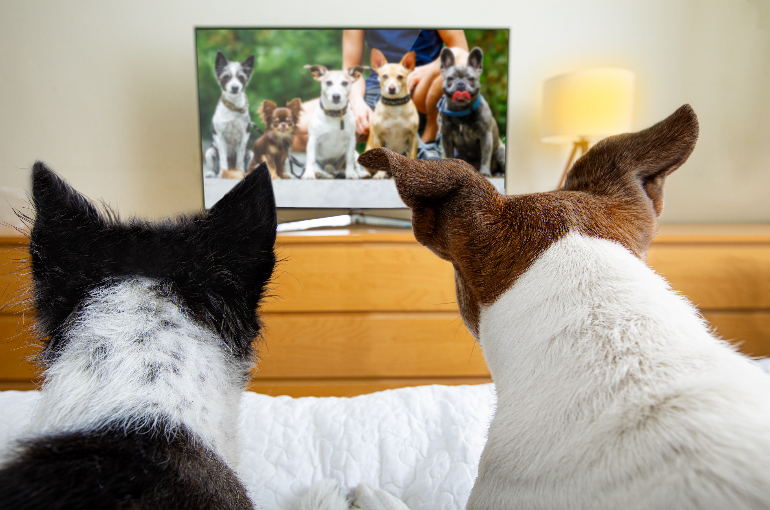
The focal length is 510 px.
<question>how far apart the table lamp at (587, 108) and the television screen at (348, 108)
Round it.</question>
<answer>The table lamp at (587, 108) and the television screen at (348, 108) sit about 0.7 meters from each other.</answer>
<question>how far away is the table lamp at (587, 108) from the camera in this shot
Round it.</question>
<answer>The table lamp at (587, 108) lies at roughly 1.5 meters from the camera.</answer>
<question>Please report the distance between the lens and the television screen at (348, 108). Round it.</question>
<answer>The estimated depth of the television screen at (348, 108) from the camera is 1.6 meters.</answer>
